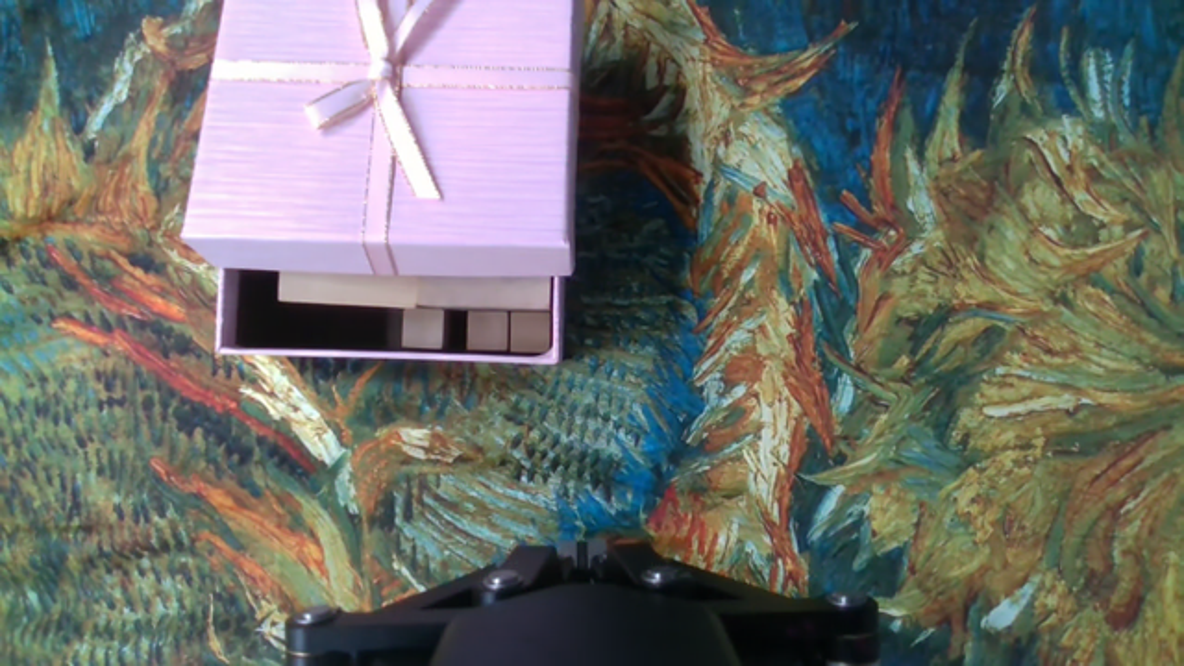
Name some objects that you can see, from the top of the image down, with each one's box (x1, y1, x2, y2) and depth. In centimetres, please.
pink gift box: [183, 0, 583, 278]; 33.9 cm
wooden block: [278, 272, 418, 309]; 35.4 cm
wooden block: [416, 278, 553, 311]; 36.4 cm
wooden block: [401, 309, 446, 350]; 39.5 cm
wooden block: [511, 311, 553, 353]; 39.7 cm
wooden block: [466, 311, 509, 352]; 39.8 cm

